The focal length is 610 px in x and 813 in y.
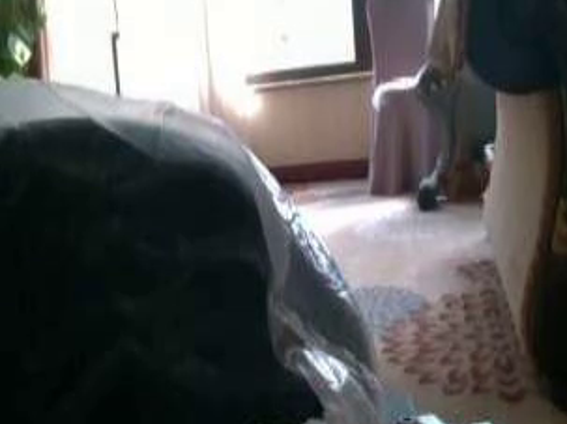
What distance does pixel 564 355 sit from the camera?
1.063 metres

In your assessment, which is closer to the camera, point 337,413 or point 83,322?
point 337,413

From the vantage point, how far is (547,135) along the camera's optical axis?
1038mm

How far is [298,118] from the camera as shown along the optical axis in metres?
3.708

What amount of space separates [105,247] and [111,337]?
2.5 cm

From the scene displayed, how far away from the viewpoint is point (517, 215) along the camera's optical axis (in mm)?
1246

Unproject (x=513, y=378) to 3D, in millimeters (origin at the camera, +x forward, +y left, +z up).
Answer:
(1208, -466, -253)

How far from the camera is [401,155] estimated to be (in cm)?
306.7

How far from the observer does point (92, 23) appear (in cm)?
386.0

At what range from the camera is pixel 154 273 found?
0.228m

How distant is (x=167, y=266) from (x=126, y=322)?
0.021 meters

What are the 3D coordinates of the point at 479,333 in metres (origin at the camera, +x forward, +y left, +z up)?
(1.425, -0.467, -0.217)

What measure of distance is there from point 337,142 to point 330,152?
0.204 feet

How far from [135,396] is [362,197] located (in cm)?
291.2

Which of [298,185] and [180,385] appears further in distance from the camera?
[298,185]

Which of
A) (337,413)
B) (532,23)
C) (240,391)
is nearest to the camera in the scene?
(337,413)

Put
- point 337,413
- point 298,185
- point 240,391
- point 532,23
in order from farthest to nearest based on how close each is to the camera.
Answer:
point 298,185
point 532,23
point 240,391
point 337,413

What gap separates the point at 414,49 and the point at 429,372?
2.367 m

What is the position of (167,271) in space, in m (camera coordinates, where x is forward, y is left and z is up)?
(0.228, 0.042, -0.017)

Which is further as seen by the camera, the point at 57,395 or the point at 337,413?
the point at 57,395

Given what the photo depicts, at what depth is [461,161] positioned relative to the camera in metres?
2.725

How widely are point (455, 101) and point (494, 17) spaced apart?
68.21 inches

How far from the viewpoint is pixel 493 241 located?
158.6 cm
